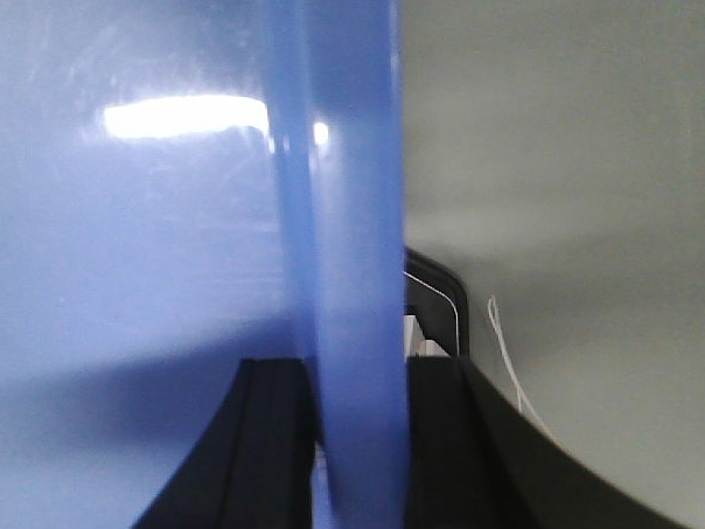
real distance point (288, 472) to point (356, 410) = 1.8 centimeters.
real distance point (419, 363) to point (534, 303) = 90.0 centimeters.
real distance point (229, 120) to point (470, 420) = 7.4 centimeters.
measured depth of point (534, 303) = 95.6 centimeters.
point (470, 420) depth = 9.2 centimeters.
